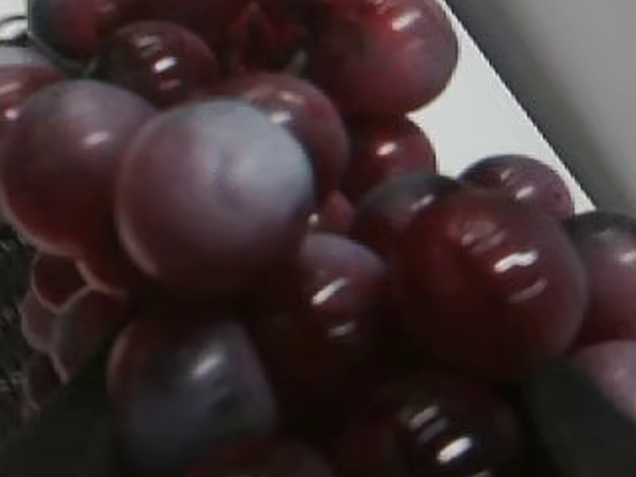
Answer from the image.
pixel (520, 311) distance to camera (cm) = 9.4
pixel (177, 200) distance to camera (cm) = 9.0
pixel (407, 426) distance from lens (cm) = 9.4
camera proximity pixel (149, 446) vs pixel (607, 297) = pixel (149, 446)
